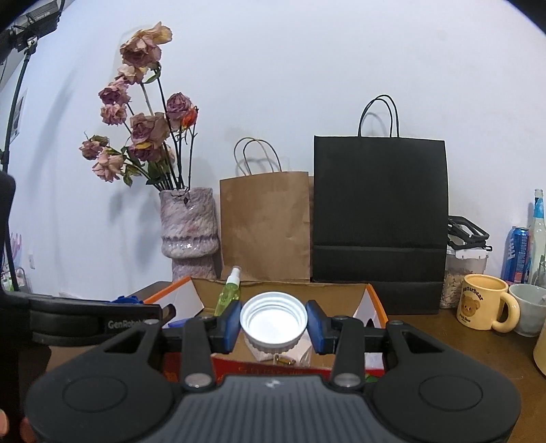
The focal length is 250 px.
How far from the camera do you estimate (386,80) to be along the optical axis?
45.0cm

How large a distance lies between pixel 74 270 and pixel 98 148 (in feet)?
2.069

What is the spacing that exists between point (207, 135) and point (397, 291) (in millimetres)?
557

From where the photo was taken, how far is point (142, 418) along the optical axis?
0.038 m

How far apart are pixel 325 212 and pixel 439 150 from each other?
0.248m

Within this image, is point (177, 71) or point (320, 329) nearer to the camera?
point (320, 329)

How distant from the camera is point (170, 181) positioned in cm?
48.8

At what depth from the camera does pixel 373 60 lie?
44.5 centimetres

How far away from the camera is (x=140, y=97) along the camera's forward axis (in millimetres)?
608

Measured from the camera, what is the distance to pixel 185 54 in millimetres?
551

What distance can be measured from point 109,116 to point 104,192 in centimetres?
35.0

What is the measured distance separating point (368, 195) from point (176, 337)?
404 millimetres

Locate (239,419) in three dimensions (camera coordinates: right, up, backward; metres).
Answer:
(-0.007, -0.035, -0.043)

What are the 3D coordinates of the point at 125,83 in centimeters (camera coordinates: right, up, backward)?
(-31.0, 34.0, -37.9)

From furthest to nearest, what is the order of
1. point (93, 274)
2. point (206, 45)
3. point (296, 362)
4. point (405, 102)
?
1. point (93, 274)
2. point (206, 45)
3. point (405, 102)
4. point (296, 362)

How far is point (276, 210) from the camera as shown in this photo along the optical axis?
508 mm

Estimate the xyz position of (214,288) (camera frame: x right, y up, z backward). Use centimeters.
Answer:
(-11.2, -7.8, -46.0)

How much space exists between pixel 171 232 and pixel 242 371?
376 mm

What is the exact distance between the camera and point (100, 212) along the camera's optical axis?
727 millimetres

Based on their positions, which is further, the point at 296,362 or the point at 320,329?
the point at 296,362

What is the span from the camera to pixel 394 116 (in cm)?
46.7

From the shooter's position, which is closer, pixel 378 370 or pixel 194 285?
pixel 378 370

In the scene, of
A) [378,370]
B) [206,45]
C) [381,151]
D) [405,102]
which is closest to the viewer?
[378,370]
